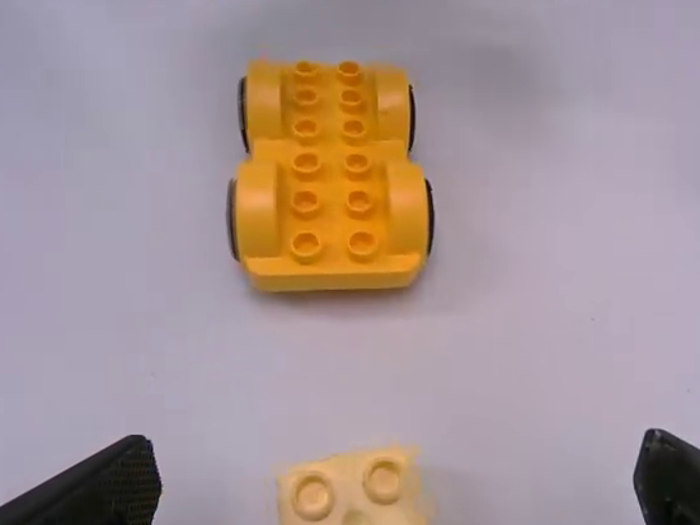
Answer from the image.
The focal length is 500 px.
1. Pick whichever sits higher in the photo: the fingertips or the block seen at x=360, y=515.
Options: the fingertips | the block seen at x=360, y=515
the fingertips
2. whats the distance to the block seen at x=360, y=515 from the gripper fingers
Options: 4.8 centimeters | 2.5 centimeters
2.5 centimeters
